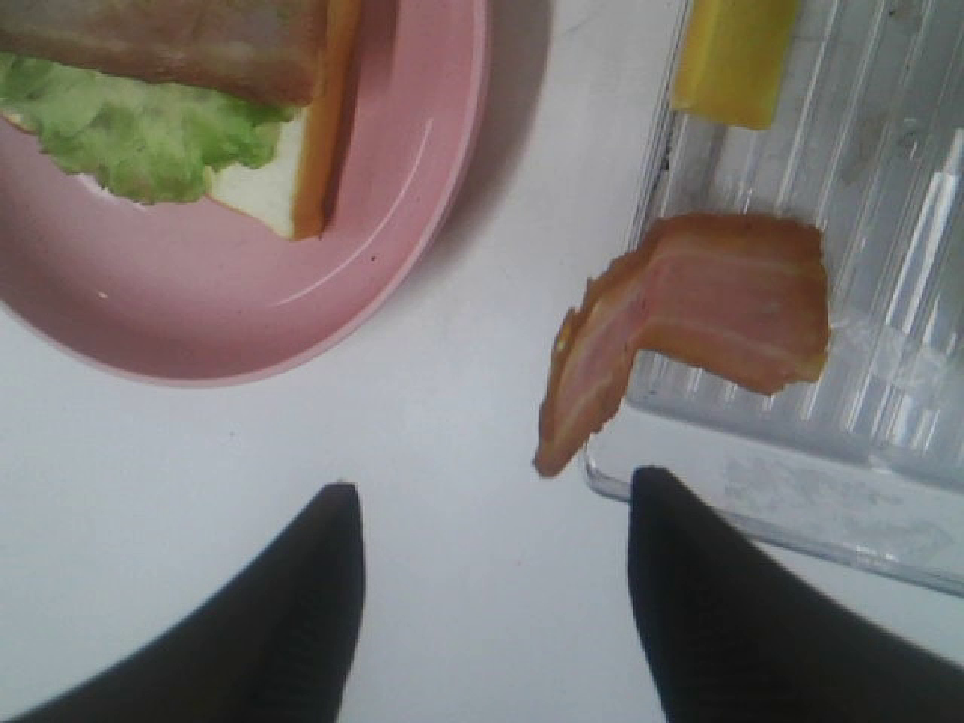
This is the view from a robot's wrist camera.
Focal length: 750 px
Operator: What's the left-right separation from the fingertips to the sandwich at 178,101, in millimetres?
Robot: left: 88
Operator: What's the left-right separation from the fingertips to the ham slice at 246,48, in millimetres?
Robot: left: 63
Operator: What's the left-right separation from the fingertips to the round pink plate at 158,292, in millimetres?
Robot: left: 110
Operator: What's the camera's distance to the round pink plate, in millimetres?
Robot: 265
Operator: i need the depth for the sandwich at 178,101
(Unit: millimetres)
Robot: 227
